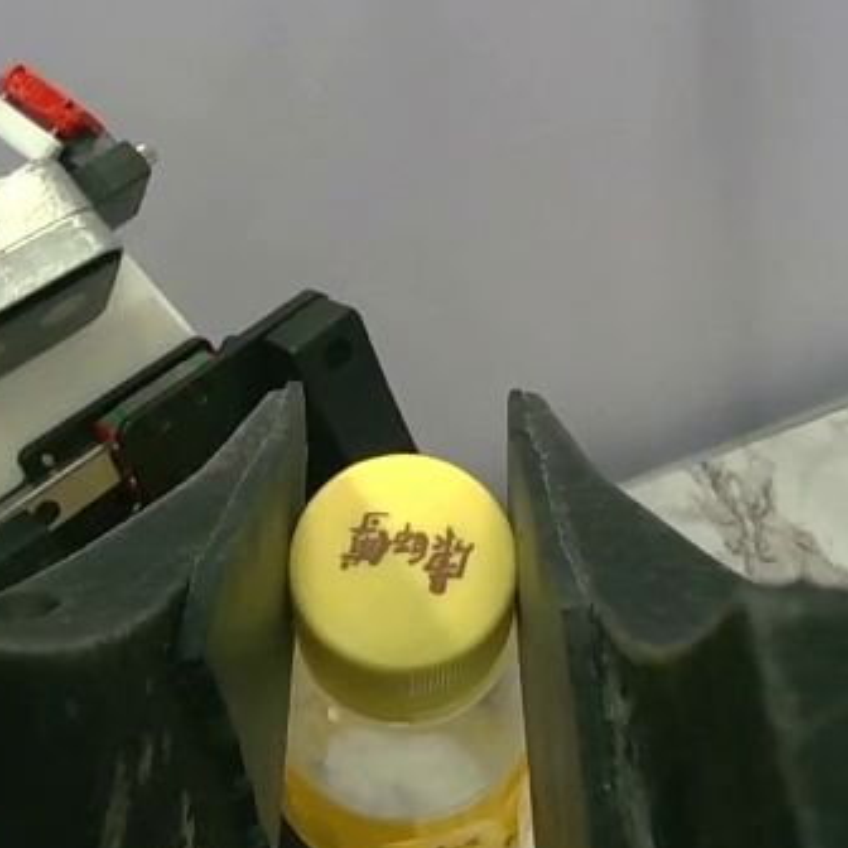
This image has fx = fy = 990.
(1) Is the small round yellow plastic cap within a radius of 2 inches around the gripper fingertips?
Solution: yep
(2) Robot, how far are your fingertips from the bottle? Report lengths in inches.
Solution: 1.8 inches
